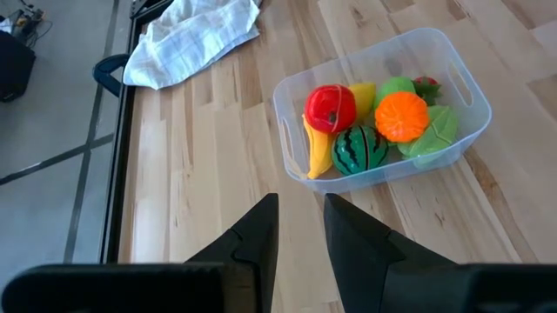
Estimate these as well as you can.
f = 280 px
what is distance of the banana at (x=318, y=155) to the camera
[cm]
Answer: Approximately 34.0 cm
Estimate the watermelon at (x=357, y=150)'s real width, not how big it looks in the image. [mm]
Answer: Approximately 59 mm
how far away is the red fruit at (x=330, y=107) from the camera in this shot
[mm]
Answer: Approximately 313 mm
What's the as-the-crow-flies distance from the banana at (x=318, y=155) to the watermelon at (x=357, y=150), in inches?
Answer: Approximately 2.0 in
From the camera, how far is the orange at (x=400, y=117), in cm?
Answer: Approximately 28.4 cm
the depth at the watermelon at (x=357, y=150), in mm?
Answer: Approximately 305 mm
